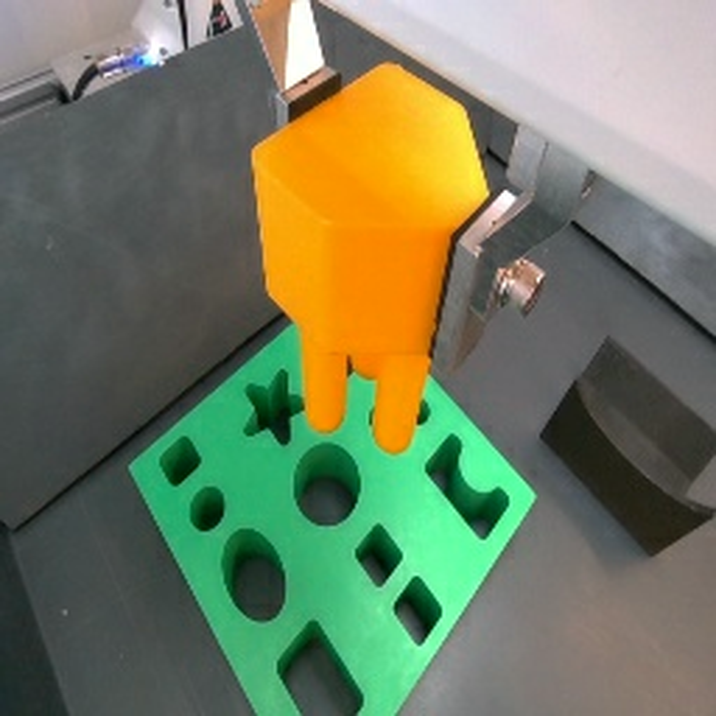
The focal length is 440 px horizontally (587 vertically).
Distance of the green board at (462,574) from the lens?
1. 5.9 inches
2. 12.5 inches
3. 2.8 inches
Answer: 2. 12.5 inches
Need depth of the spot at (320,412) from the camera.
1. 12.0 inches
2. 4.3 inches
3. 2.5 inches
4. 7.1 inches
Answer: 4. 7.1 inches
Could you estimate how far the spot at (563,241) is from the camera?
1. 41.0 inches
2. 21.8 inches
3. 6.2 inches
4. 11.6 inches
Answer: 2. 21.8 inches
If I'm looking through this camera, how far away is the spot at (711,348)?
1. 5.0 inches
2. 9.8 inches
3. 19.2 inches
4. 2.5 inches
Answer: 3. 19.2 inches
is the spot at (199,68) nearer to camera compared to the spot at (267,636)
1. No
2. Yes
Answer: 1. No
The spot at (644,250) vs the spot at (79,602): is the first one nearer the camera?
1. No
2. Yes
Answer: 1. No
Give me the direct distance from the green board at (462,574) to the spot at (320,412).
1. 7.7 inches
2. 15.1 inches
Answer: 1. 7.7 inches
